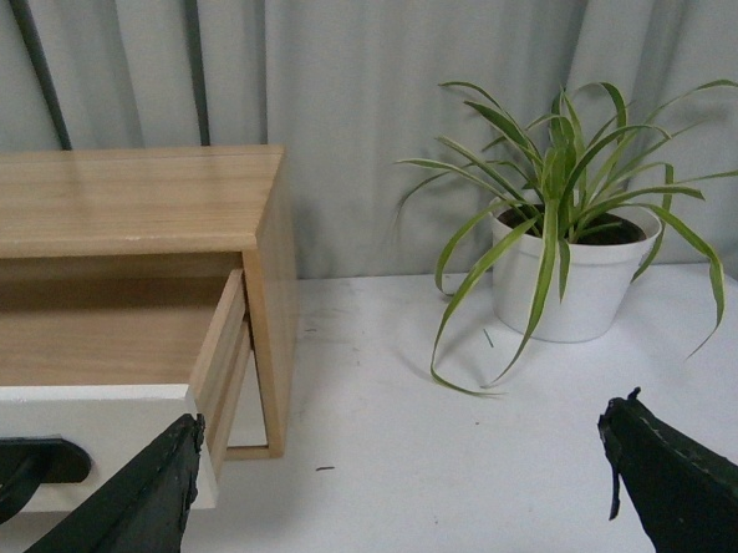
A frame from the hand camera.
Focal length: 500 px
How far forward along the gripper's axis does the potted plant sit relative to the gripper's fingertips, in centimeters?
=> 37.8
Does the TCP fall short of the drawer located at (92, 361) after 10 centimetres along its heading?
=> yep
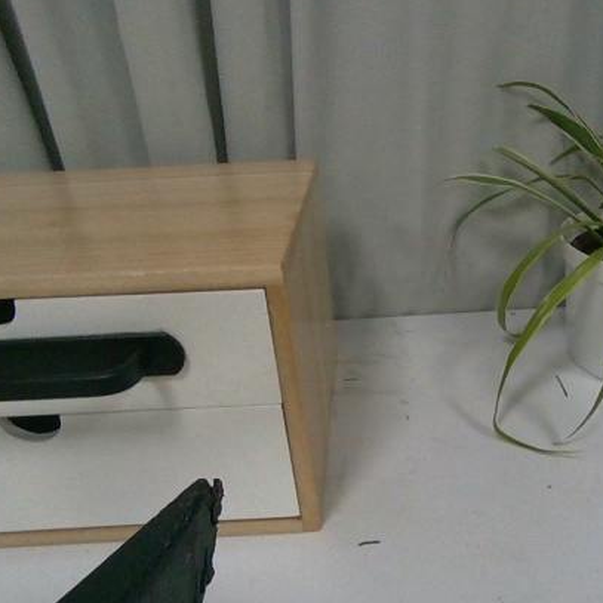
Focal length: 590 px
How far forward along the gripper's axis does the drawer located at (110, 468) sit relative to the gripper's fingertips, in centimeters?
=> 22.8
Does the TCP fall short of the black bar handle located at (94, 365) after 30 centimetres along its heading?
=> nope
